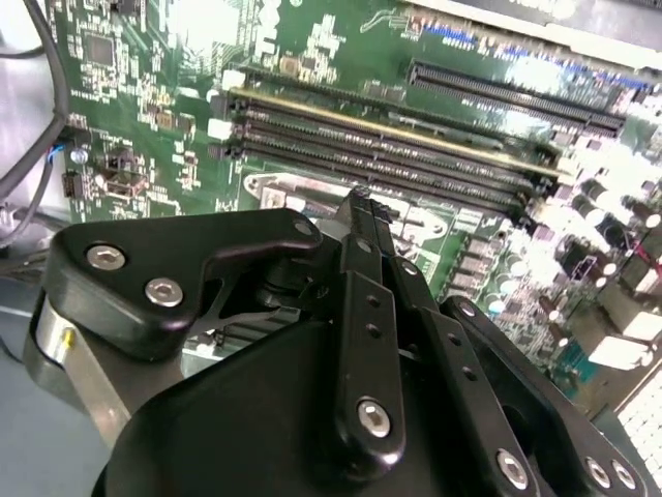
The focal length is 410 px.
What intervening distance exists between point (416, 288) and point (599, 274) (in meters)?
0.138

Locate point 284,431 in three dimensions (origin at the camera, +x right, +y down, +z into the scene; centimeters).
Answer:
(-0.7, 2.8, 6.2)

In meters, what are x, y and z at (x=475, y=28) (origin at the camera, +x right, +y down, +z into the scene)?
(0.036, -0.054, 0.101)

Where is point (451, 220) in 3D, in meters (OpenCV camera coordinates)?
(0.060, -0.013, 0.203)

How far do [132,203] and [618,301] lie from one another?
0.253m

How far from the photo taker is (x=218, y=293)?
0.311ft

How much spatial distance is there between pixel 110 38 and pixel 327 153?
0.105m

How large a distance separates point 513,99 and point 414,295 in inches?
4.01

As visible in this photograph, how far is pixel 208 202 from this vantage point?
210 millimetres

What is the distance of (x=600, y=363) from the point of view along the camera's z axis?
0.204 meters

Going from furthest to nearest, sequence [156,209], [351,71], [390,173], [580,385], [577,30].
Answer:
[580,385] → [156,209] → [390,173] → [351,71] → [577,30]

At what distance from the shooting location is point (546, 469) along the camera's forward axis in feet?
0.268

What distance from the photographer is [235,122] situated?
0.572 feet

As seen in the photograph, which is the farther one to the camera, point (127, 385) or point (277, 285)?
point (277, 285)

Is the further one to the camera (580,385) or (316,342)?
(580,385)

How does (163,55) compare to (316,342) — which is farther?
(163,55)

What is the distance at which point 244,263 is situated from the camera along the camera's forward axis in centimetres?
9.5

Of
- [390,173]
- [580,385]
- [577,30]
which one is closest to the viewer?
[577,30]

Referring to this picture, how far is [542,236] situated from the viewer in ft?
0.604

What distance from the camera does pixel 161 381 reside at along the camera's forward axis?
69mm

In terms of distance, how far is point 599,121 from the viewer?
0.164m

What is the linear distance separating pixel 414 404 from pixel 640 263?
18.2 cm

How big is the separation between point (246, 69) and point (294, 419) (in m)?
0.154
